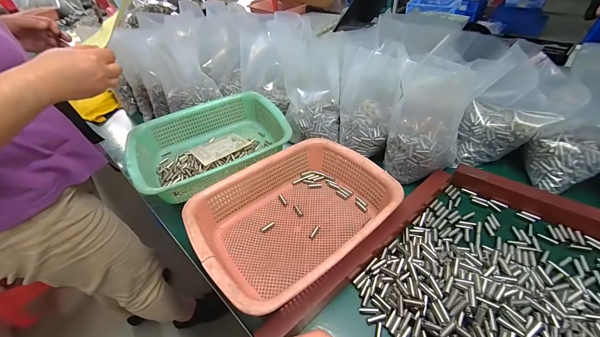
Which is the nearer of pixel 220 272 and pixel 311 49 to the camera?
pixel 220 272

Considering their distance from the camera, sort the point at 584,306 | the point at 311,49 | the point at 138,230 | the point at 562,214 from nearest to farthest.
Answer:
the point at 584,306 → the point at 562,214 → the point at 311,49 → the point at 138,230

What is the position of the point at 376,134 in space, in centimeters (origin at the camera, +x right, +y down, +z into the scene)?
(14.9, -6.6, 49.6)

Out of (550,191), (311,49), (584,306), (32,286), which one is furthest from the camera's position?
(32,286)

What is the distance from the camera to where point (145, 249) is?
0.695 meters

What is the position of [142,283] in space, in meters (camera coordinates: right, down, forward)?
(-0.444, 0.325, 0.721)

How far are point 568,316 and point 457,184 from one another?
220 mm

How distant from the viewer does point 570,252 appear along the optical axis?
0.359m

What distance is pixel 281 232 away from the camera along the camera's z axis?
0.432m

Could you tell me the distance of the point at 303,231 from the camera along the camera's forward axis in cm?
42.9

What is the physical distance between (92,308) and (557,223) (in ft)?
5.213

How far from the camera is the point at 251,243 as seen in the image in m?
0.415

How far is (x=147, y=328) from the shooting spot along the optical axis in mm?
1016

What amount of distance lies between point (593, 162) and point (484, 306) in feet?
1.023

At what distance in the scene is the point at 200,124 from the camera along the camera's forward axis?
1.971ft

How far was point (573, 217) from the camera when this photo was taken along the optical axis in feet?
1.231

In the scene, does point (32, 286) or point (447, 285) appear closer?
point (447, 285)

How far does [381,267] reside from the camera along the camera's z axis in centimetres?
35.6

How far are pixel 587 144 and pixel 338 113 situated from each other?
1.337 feet

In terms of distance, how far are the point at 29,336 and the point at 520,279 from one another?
1.645 m

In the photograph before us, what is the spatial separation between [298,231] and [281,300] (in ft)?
0.530

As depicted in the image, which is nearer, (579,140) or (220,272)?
(220,272)

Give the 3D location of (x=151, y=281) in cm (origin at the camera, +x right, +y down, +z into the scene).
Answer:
(-44.1, 33.3, 75.5)
